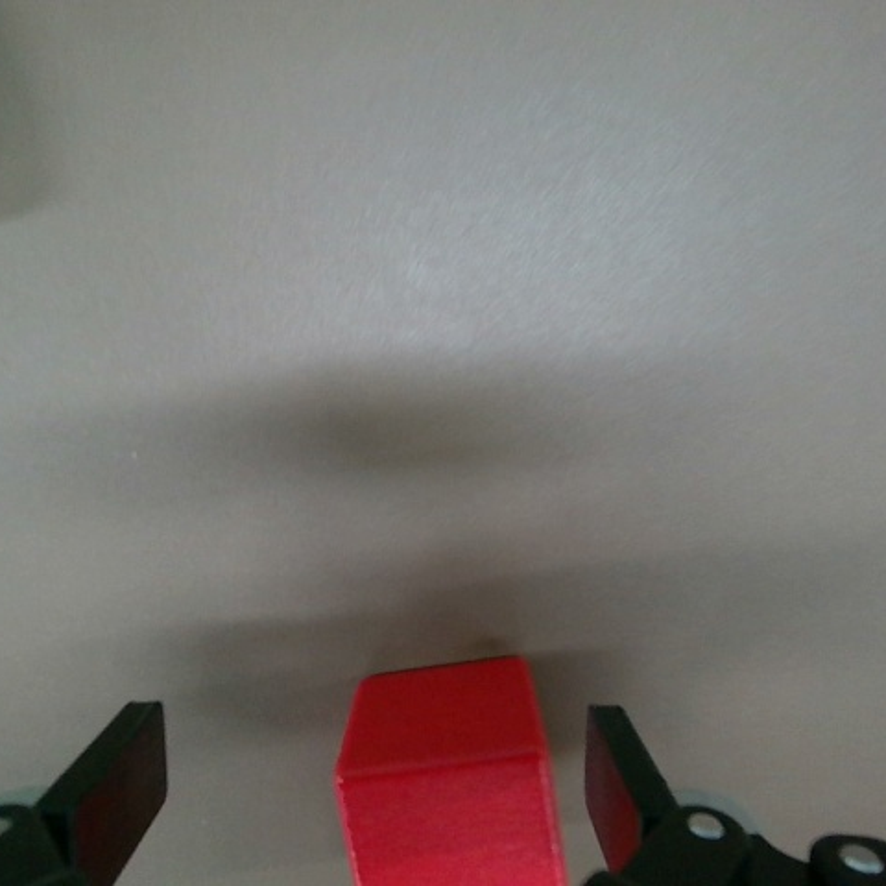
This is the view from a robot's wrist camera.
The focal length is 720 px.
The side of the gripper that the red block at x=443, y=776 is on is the right.
